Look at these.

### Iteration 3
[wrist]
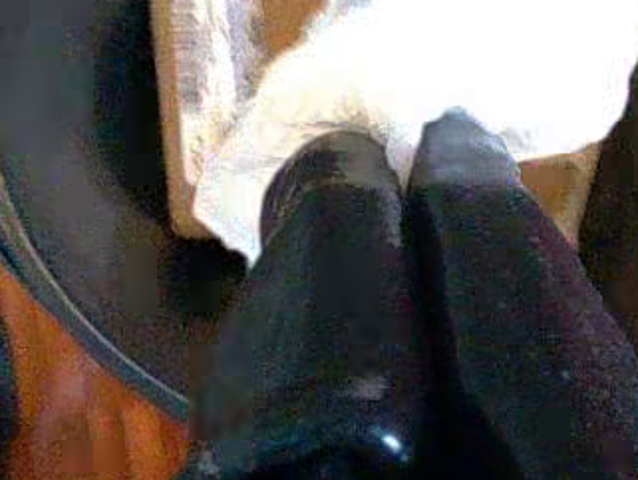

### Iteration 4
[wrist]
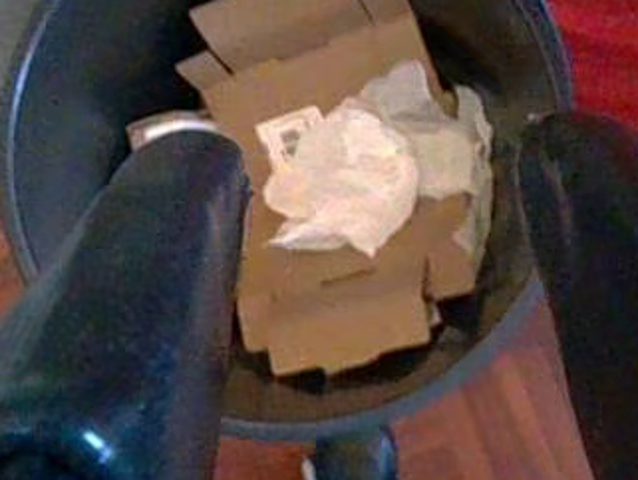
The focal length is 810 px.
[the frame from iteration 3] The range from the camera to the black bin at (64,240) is 11.9 inches.
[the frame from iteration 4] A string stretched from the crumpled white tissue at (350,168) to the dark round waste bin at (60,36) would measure 6.5 inches.
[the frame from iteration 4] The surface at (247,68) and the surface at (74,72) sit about 3.8 inches from each other.
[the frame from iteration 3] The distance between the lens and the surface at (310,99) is 3.7 inches.
